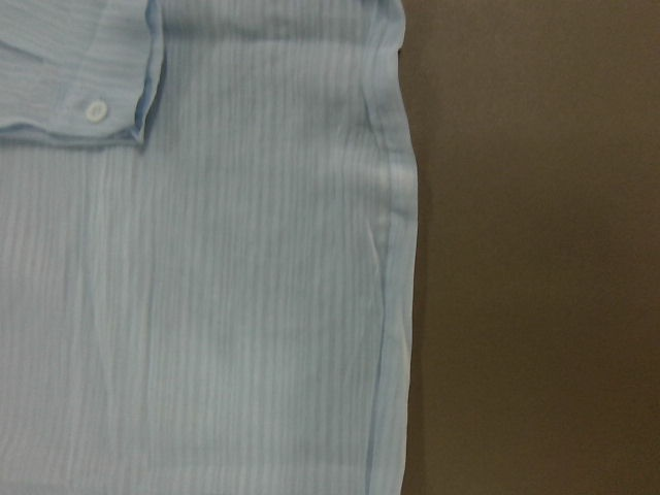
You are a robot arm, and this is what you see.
Seen from the camera, pixel (43, 317) lies at a depth of 9.8 inches.
The distance from the camera to pixel (124, 271) is 9.6 inches.
Judging by eye, pixel (202, 160) is 9.5 inches from the camera.
The Euclidean distance from pixel (517, 349) to pixel (124, 271) measures 7.7 inches.
